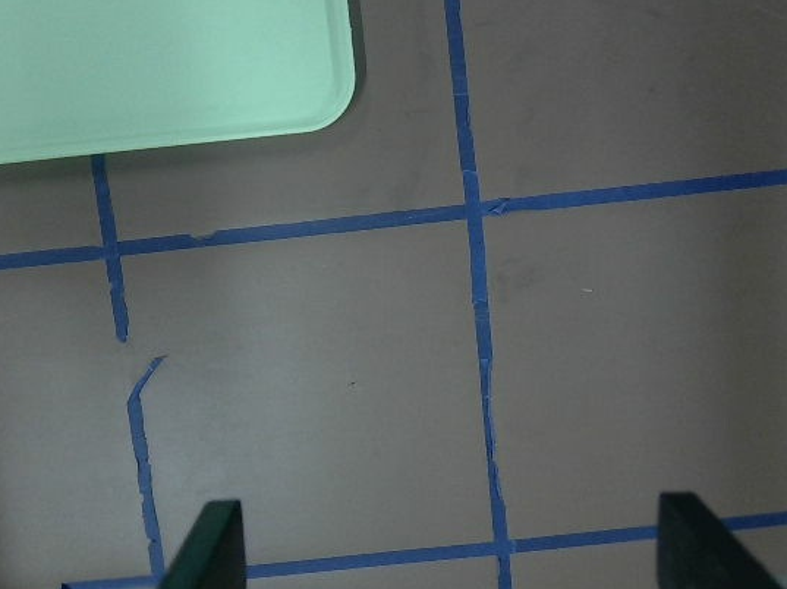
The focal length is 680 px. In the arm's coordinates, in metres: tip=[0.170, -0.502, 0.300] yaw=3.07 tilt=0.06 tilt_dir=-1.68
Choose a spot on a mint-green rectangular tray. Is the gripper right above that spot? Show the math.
Mint-green rectangular tray: pixel (85, 31)
Going straight down, the gripper lands at: (417, 332)
Gap right in the image ≈ -0.209 m
Gap up in the image ≈ 0.202 m
Image right, in the arm's axes = (cos(yaw), sin(yaw)) = (cos(3.07), sin(3.07)) = (-0.997, 0.072)
Image up, in the arm's axes = (-sin(yaw), cos(yaw)) = (-0.072, -0.997)
Move = gap right × image right + gap up × image up = -0.209 × (-0.997, 0.072) + 0.202 × (-0.072, -0.997) = (0.194, -0.216) m
Target = tip + move = (0.170, -0.502) + (0.194, -0.216) = (0.364, -0.718) m
Length of the move = √(0.194² + (-0.216)²) = 0.290 m
Lined up (within 0.02 m)? 0.290 ≥ 0.02, so no
